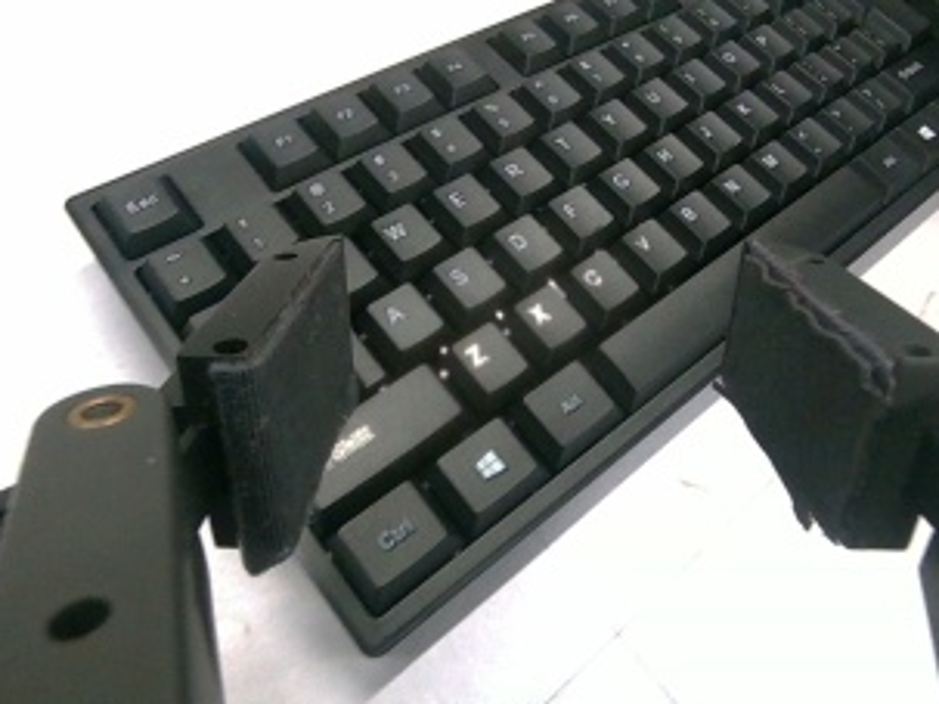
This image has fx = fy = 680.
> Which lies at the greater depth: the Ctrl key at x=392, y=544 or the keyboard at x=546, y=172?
keyboard
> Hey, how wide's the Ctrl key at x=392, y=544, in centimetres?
1.9
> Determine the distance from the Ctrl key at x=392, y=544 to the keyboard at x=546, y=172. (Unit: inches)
4.1
